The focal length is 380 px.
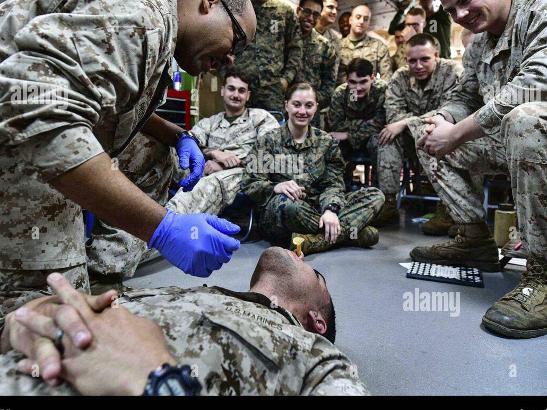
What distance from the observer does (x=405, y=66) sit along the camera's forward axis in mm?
3640

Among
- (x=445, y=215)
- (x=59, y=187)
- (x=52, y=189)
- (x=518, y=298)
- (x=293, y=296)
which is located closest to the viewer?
(x=59, y=187)

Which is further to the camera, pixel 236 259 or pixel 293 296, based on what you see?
pixel 236 259

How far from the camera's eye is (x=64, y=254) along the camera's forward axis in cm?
95

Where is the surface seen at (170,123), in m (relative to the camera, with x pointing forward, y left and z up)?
(1.67, 0.45, 0.36)

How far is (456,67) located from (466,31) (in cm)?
179

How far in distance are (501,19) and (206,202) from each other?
194 centimetres

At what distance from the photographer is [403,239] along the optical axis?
2949 mm

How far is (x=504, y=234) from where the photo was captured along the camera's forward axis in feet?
8.10

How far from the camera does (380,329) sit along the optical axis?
1.48 metres

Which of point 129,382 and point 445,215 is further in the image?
point 445,215

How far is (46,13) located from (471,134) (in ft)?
5.32

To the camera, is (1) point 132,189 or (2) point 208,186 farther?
(2) point 208,186

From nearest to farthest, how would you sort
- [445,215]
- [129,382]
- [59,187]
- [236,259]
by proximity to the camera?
[129,382], [59,187], [236,259], [445,215]

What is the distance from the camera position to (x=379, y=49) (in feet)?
15.2

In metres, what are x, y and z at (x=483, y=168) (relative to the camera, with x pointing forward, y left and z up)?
(2.17, -1.19, 0.21)

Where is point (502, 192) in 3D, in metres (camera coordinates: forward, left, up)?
(4.61, -2.77, 0.16)

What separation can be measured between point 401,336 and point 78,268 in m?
1.11

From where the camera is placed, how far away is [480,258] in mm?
2188

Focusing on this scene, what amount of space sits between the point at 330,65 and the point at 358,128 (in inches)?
38.9

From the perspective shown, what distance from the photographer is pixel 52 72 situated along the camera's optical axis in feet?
2.32

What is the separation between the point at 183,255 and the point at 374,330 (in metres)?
0.92

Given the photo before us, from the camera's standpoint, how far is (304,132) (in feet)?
9.57
